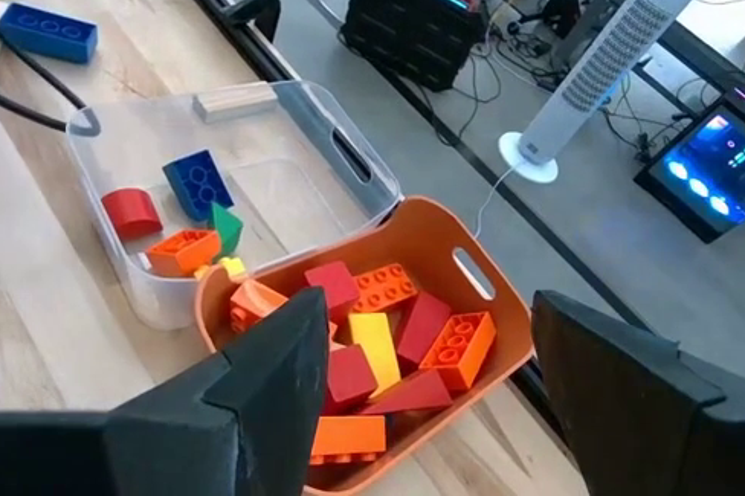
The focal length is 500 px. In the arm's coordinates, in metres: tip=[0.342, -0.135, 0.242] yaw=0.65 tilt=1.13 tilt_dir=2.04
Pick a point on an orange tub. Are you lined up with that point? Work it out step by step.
Orange tub: at (406, 334)
Where the gripper would land if lowered straight down: below the image
Gap right in the image ≈ 0.084 m
Gap up in the image ≈ 0.126 m
Image right, in the arm's axes = (cos(yaw), sin(yaw)) = (cos(0.65), sin(0.65)) = (0.796, 0.605)
Image up, in the arm's axes = (-sin(yaw), cos(yaw)) = (-0.605, 0.796)
Move = gap right × image right + gap up × image up = 0.084 × (0.796, 0.605) + 0.126 × (-0.605, 0.796) = (-0.009, 0.151) m
New position = tip + move = (0.342, -0.135) + (-0.009, 0.151) = (0.333, 0.016) m
Distance to move = √((-0.009)² + 0.151²) = 0.151 m
Lined up (within 0.02 m)? 0.151 ≥ 0.02, so no
